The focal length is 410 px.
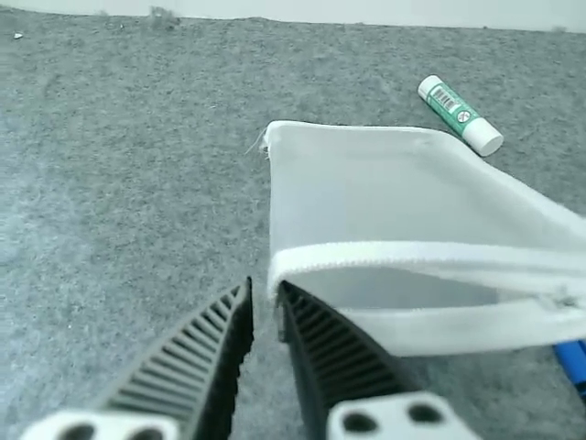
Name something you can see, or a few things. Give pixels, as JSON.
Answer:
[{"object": "pouch", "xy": [394, 211]}]

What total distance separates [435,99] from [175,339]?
35.3 centimetres

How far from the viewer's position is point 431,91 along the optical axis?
384 millimetres

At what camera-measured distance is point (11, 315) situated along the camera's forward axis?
259 mm

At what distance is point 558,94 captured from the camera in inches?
15.72

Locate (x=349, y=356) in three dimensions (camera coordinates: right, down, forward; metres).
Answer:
(0.012, 0.029, 0.091)

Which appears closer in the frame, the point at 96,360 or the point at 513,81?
the point at 96,360

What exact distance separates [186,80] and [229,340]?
0.35 meters

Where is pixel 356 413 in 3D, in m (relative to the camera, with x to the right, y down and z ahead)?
(0.011, 0.034, 0.073)

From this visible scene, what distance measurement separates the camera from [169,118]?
1.206 feet

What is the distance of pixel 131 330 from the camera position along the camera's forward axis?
0.25 meters

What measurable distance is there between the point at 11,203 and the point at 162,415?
1.002ft

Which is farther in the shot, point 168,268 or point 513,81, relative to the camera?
point 513,81

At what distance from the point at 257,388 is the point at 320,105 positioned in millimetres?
257

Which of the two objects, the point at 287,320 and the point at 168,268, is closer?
the point at 287,320

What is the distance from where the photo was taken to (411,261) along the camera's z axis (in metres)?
0.14

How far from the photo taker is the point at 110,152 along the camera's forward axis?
34.2cm

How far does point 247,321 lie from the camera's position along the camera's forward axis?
0.388 feet
